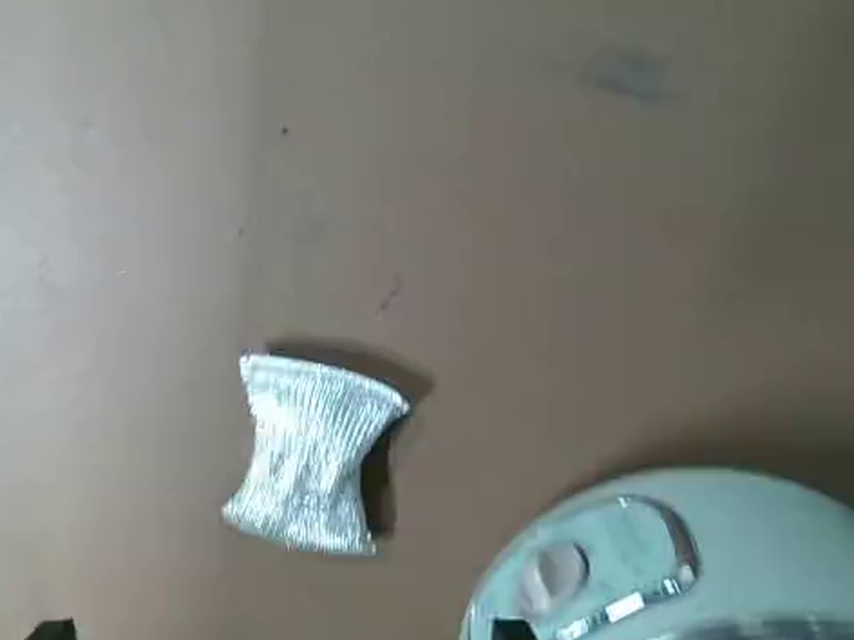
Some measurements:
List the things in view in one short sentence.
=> A shiny silver ribbed object and part of a pale green rounded appliance with a knob are on a brown surface, with dark gripper tips at the bottom edge.
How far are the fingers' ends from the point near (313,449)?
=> About 24.0 centimetres straight-line.
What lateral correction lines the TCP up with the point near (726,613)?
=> That's 16.3 centimetres right.
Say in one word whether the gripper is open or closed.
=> Open
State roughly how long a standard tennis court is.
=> A standard tennis court is about 24 metres (78 feet) long.
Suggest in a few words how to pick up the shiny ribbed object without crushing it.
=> Grip its narrow middle gently.
